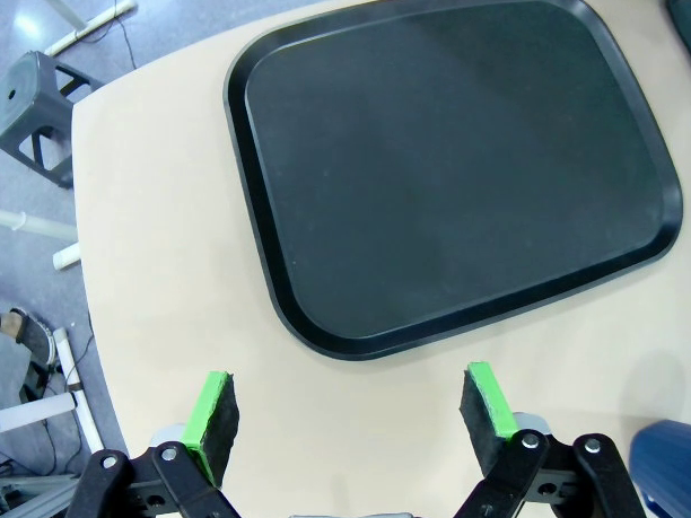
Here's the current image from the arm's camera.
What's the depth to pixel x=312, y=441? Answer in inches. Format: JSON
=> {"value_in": 10.8}
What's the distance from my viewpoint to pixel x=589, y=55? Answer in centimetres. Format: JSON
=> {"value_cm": 28.6}
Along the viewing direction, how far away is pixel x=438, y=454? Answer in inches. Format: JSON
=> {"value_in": 10.5}
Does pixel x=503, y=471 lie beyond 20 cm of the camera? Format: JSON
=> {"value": false}
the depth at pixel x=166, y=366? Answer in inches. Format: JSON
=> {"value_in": 11.3}
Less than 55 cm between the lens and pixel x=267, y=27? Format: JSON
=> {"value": true}
